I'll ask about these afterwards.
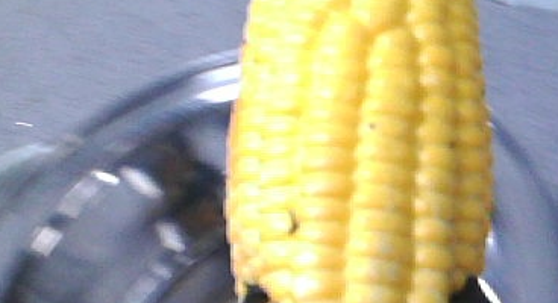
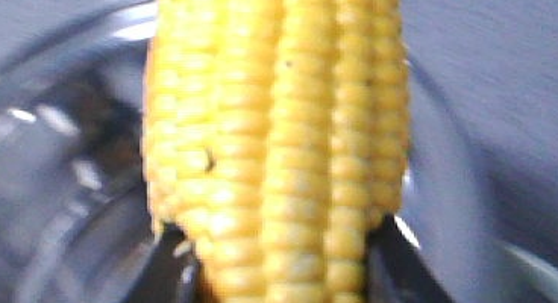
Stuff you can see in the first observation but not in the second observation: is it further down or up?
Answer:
up
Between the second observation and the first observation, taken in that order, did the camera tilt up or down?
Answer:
up
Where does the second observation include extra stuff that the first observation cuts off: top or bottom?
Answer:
bottom
